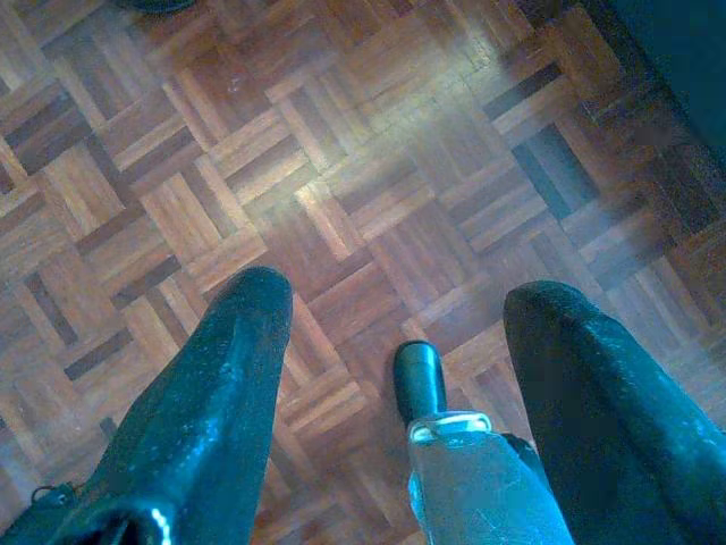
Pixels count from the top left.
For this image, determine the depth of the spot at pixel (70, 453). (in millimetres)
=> Roughly 704 millimetres
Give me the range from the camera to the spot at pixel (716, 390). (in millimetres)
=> Roughly 658 millimetres
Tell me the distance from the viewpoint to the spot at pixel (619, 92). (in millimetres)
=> Roughly 668 millimetres
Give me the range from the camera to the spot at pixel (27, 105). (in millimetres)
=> Roughly 725 millimetres
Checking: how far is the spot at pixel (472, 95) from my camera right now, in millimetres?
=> Roughly 679 millimetres
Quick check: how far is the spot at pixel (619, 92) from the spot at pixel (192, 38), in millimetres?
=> Roughly 652 millimetres
